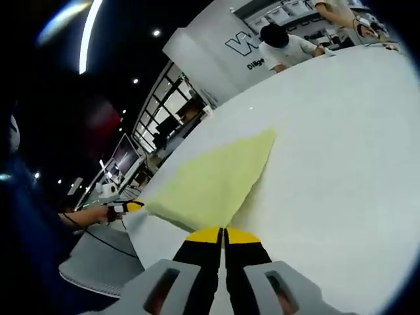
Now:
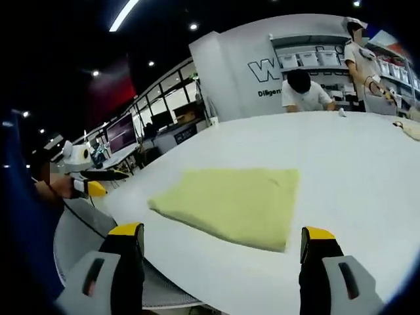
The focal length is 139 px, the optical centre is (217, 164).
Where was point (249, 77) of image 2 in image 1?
[232, 55]
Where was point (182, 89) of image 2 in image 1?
[176, 91]
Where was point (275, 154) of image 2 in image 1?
[256, 121]
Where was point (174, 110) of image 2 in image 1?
[177, 113]
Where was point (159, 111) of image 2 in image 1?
[163, 119]
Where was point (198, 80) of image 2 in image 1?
[185, 77]
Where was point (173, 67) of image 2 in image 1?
[159, 75]
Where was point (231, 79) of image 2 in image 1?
[216, 64]
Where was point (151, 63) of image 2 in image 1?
[135, 81]
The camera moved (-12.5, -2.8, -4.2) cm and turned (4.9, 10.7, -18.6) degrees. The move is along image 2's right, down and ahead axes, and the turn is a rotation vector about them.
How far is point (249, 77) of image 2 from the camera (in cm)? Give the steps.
Match in image 1: (232, 55)
Lens distortion: too large to triangulate
Estimated depth: about 230.5 cm
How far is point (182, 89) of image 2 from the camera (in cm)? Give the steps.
Match in image 1: (176, 91)
Lens distortion: too large to triangulate
Estimated depth: about 361.3 cm
